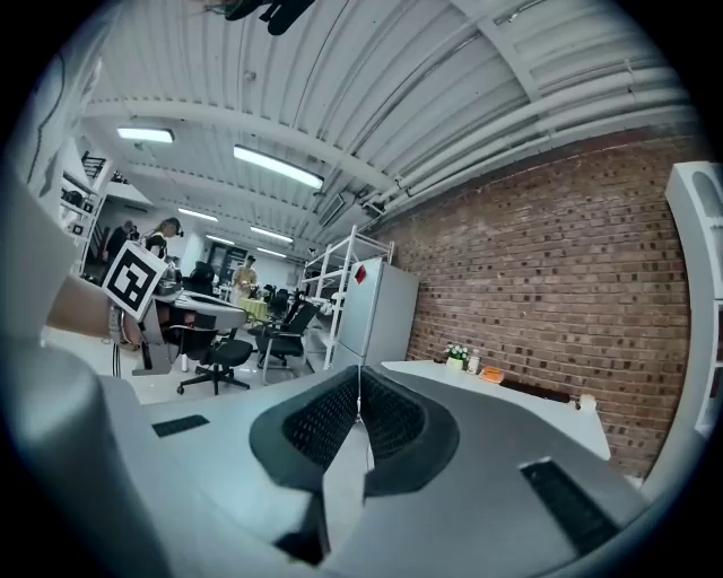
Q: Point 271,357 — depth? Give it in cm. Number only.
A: 240.3
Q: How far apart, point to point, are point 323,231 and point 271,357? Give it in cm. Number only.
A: 308.6
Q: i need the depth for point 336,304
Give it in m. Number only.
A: 2.009
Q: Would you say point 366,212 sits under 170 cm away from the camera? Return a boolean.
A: false
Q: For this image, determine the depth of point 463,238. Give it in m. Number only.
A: 1.397
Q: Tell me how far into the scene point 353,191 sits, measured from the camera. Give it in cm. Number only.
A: 256.3
